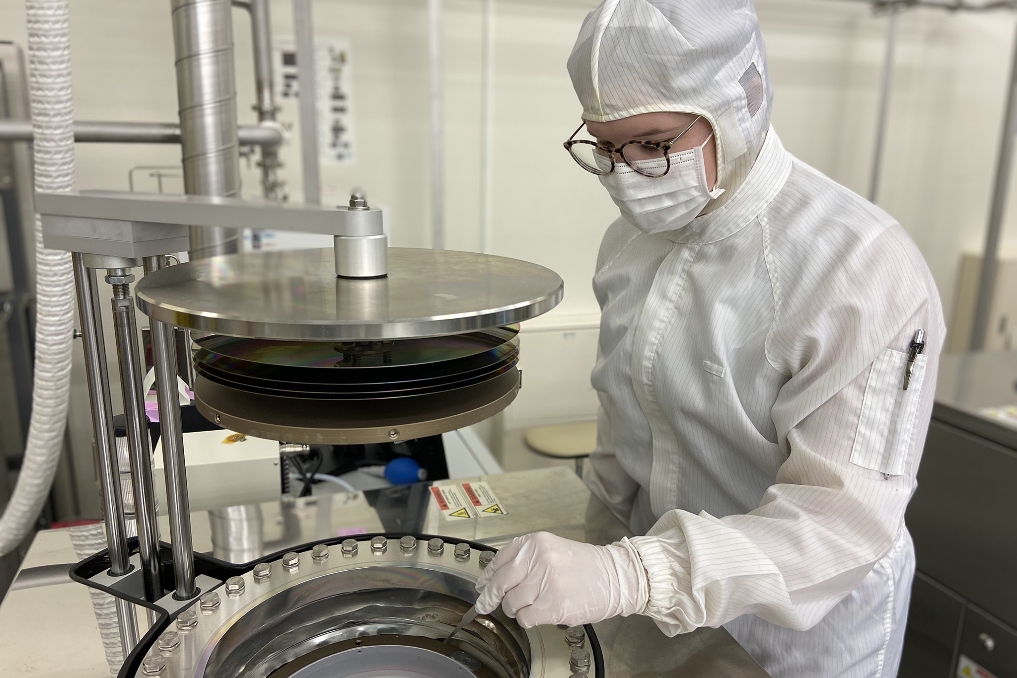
larger physical object the eyeglasses at <626, 151> or the metal support rod at <105, 438>:
metal support rod
the coverall sleeve cuff at <668, 582> longest visible dimension (cm):
9.0
the eyeglasses at <626, 151>/the metal support rod at <105, 438> farther from lens:
eyeglasses
farthest of the coverall sleeve cuff at <668, 582> and the white face mask at <661, 191>:
white face mask
the white latex glove at <562, 580> depth (from camera) (cm):
82.4
